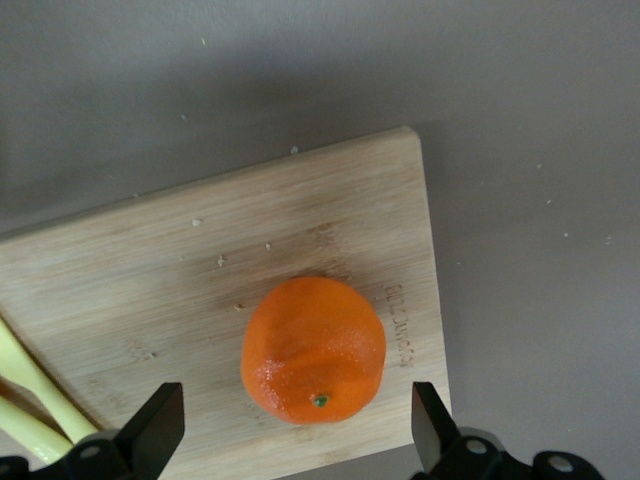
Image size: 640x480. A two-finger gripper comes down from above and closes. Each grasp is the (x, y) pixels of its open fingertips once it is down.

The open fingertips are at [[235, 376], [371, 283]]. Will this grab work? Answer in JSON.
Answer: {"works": true}

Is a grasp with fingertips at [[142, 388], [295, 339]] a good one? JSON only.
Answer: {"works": false, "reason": "finger_hits_object"}

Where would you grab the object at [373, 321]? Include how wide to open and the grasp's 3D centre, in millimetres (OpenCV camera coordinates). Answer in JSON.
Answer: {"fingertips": [[225, 355], [397, 328]], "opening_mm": 90, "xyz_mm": [-5, 50, 200]}

